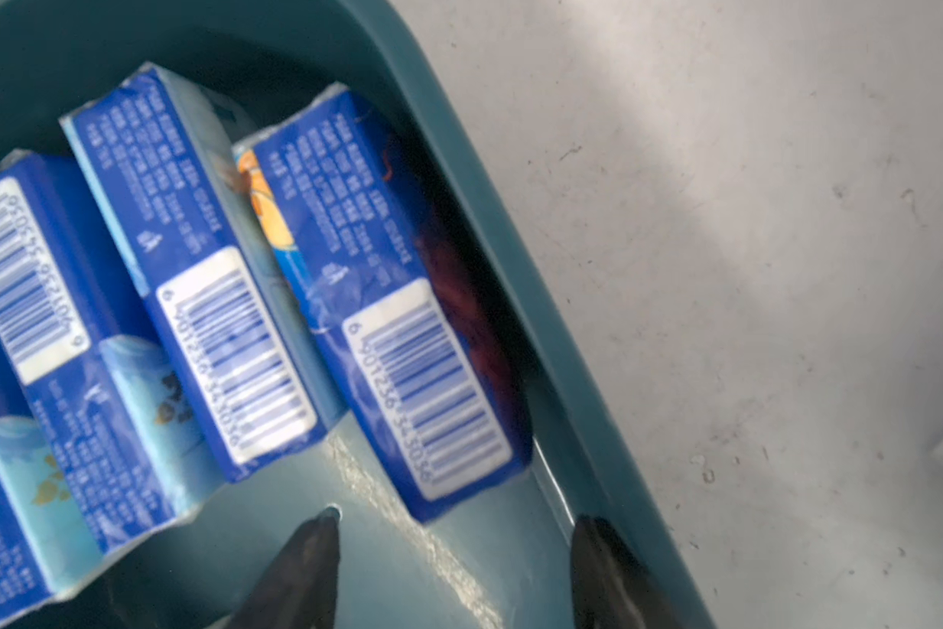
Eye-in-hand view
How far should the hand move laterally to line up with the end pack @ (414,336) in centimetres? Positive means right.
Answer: -0.8
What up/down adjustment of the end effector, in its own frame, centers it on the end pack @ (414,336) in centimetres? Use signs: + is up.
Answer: +3.4
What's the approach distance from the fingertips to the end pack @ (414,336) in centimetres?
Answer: 1.5
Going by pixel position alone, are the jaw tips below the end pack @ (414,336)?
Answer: yes
